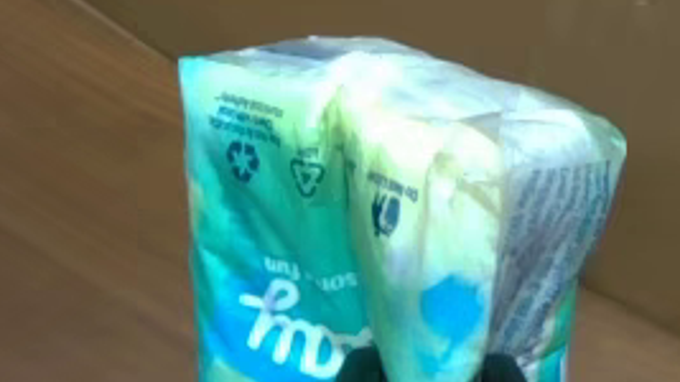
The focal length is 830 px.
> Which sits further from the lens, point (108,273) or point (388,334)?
point (108,273)
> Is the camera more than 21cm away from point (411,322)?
no
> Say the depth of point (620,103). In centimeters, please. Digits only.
41.2
